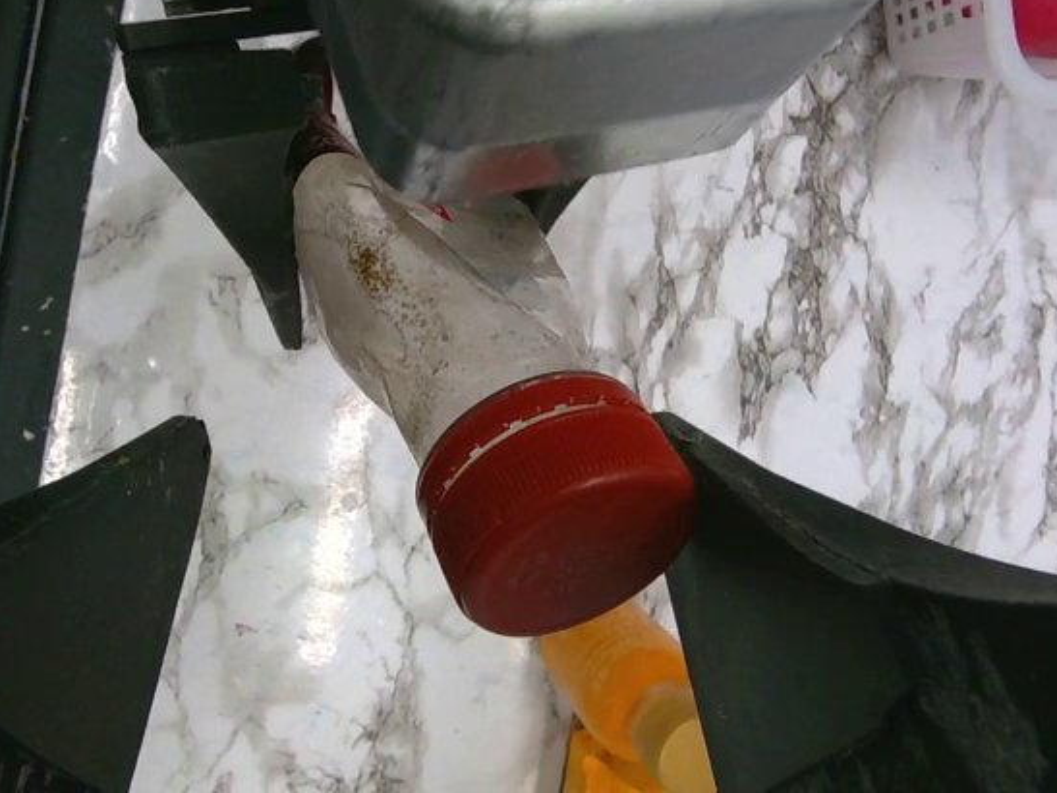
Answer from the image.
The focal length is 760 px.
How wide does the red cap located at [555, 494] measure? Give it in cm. Maybe 3.5 centimetres.
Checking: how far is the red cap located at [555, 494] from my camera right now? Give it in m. Roughly 0.096 metres from the viewpoint.
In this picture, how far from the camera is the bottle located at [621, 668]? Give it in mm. Estimated at 363 millimetres.
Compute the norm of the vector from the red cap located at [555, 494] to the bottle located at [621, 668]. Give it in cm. That's roughly 31.0 centimetres.
